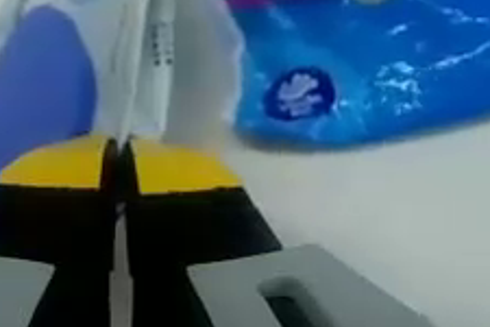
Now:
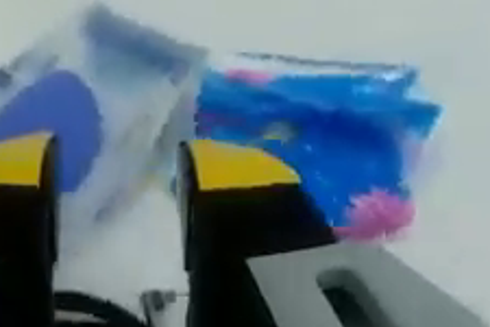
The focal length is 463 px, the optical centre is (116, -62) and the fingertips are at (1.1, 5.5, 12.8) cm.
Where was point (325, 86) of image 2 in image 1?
out of view
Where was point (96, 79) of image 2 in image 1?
out of view
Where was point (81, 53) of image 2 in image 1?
out of view
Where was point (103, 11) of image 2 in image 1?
out of view
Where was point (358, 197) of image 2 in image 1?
out of view
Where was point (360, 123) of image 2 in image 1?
out of view
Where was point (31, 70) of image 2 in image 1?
[4, 30]
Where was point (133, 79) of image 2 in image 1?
out of view
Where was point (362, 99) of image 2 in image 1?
out of view
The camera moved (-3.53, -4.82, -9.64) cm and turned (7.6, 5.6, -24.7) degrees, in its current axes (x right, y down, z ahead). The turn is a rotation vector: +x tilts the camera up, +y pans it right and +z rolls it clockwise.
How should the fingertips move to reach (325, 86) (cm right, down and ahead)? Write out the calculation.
Same point in image 1: out of view, so can't triangulate
Depth ≈ 22.3 cm
Right of the camera ≈ 11.3 cm
Down from the camera ≈ 8.0 cm
From the fingertips = (right, down, depth) - fingertips = (11.3, 8.0, 22.3) - (1.1, 5.5, 12.8) = (10.2, 2.5, 9.5) cm
Would the fingertips close on that exact spot? no
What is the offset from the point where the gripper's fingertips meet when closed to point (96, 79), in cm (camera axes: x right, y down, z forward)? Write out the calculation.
Same point in image 1: out of view, so can't triangulate
Depth ≈ 28.2 cm
Right of the camera ≈ -1.2 cm
Down from the camera ≈ 8.9 cm
From the fingertips = (right, down, depth) - fingertips = (-1.2, 8.9, 28.2) - (1.1, 5.5, 12.8) = (-2.3, 3.4, 15.4) cm
Would the fingertips close on that exact spot? no
